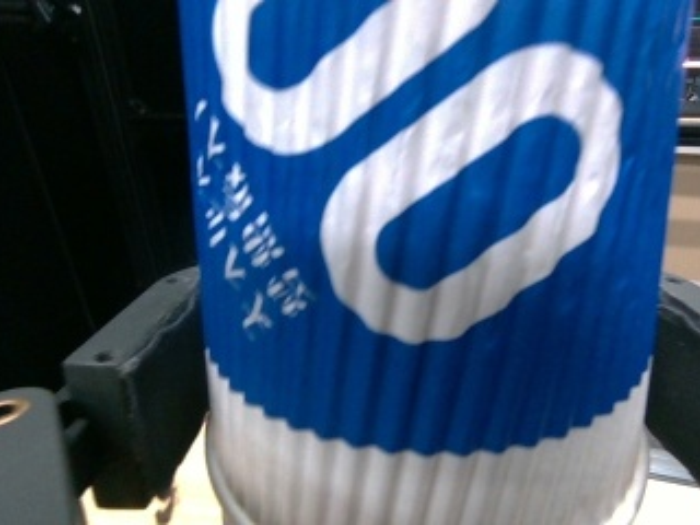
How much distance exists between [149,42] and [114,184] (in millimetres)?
340

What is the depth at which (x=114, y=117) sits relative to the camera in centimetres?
108.9

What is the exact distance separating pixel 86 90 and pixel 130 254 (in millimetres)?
404

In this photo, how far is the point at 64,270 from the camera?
1.152 m

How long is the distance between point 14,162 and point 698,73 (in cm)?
178.9

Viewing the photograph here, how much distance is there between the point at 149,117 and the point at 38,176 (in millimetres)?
267

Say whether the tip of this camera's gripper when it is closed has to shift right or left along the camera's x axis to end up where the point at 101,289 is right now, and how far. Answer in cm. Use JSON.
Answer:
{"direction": "left", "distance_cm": 65.0}

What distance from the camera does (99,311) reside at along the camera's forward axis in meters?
1.266

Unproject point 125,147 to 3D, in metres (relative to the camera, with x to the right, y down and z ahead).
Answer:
(-0.515, -0.265, 1.123)

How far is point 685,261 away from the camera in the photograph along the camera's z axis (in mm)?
1224

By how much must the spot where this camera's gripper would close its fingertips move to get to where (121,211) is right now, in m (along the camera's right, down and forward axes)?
(-0.576, -0.133, 1.088)

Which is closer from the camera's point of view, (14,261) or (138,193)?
(14,261)

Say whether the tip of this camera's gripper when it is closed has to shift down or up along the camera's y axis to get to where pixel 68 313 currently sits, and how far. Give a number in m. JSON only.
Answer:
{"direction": "down", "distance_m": 0.118}

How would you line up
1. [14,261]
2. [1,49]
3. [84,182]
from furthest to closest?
[84,182] → [14,261] → [1,49]

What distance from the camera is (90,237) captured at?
1.193m

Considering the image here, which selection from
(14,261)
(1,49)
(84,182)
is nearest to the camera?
(1,49)

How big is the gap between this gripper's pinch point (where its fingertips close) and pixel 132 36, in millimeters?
1186

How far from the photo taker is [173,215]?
125.4 cm

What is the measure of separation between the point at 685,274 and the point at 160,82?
1.419m

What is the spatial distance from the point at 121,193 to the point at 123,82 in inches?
10.11

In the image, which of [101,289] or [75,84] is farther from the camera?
[101,289]

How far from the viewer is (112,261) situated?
126.2 cm

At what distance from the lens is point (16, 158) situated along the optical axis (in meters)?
1.012

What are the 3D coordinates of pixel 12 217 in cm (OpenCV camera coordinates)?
(-70.0, -9.3, 102.2)

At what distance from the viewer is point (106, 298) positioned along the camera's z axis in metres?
1.273

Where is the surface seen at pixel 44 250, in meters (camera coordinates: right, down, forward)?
(-0.682, -0.027, 1.100)

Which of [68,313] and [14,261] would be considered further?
[68,313]
